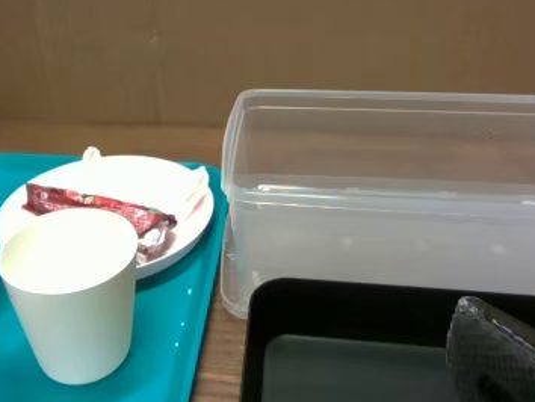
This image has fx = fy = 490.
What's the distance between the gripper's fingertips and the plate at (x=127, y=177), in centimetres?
roughly 40.0 cm

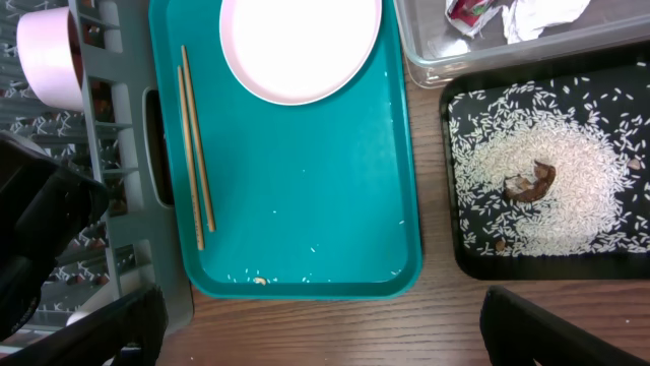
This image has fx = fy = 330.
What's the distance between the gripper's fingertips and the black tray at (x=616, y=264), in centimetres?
roughly 33.4 cm

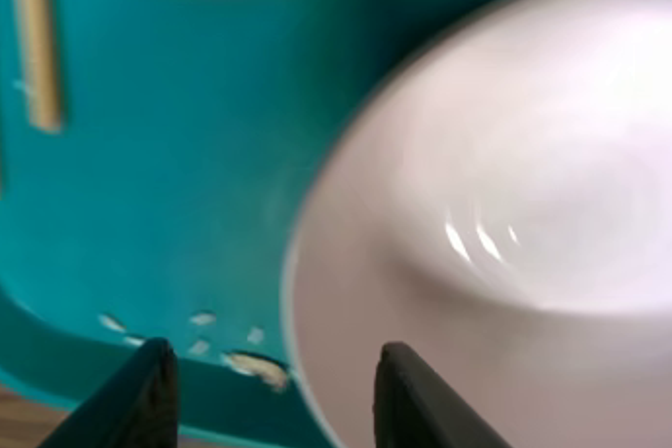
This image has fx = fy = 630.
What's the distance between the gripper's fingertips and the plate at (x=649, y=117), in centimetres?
roughly 9.6 cm

